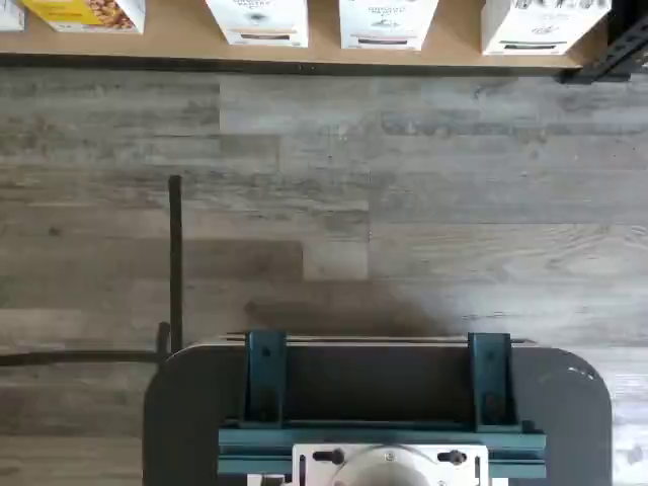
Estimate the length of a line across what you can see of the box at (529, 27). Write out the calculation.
Actual size ≈ 15.2 cm
Edges: (482, 27), (592, 27)
Apparent size = 592 − 482 = 110 px
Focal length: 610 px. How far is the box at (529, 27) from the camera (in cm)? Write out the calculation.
Distance from the camera = focal length × actual size ÷ apparent size = 610 × 15.2 ÷ 110 = 84.3 cm
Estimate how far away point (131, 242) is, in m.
1.007
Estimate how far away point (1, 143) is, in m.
1.011
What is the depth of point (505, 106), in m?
0.989
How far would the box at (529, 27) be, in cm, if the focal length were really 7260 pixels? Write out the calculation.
Distance from the camera = focal length × actual size ÷ apparent size = 7260 × 15.2 ÷ 110 = 1003.2 cm
